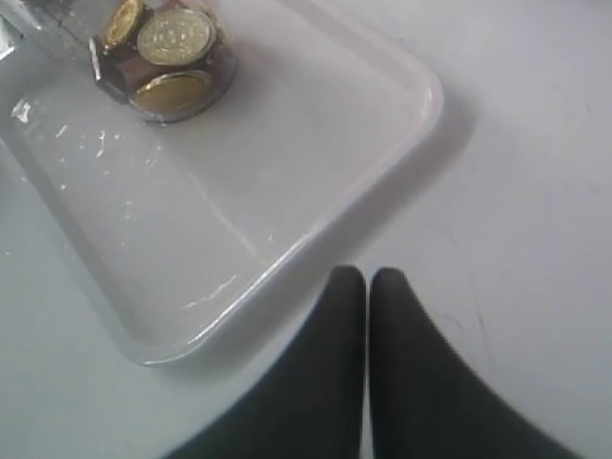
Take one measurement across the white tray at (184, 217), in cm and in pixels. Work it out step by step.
Physical size ≈ 18.2 cm
Opposite edges: (61, 229), (365, 27)
Size in the image = √((365 − 61)² + (229 − 27)²) = 365 px
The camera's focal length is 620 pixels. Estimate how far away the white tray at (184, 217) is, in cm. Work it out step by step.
Distance from the camera = focal length × physical size / size in the image = 620 × 18.2 / 365 = 30.9 cm
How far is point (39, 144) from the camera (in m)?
0.347
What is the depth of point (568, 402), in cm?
21.6
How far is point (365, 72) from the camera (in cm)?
31.5
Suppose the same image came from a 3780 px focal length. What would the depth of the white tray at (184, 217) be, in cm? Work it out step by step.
Distance from the camera = focal length × physical size / size in the image = 3780 × 18.2 / 365 = 188.5 cm
